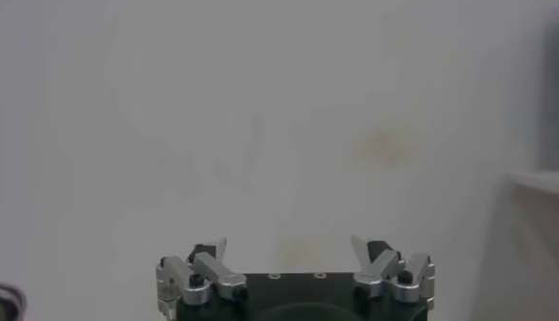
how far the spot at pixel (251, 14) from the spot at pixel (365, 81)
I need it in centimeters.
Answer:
about 21 centimeters
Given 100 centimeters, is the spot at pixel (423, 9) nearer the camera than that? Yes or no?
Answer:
yes
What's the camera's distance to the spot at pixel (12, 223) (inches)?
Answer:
about 22 inches
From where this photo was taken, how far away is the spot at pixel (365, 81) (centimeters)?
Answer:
about 50 centimeters
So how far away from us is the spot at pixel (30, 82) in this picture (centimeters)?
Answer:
about 53 centimeters
